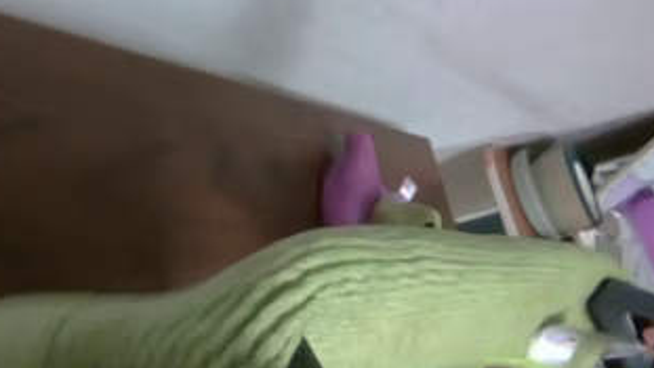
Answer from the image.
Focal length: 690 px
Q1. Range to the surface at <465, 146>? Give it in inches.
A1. about 48.2 inches

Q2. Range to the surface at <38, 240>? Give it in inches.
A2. about 14.5 inches

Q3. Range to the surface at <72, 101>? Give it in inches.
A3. about 16.5 inches

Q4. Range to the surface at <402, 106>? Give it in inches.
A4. about 35.6 inches

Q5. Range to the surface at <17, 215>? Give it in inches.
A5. about 14.2 inches

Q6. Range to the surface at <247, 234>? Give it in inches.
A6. about 21.8 inches

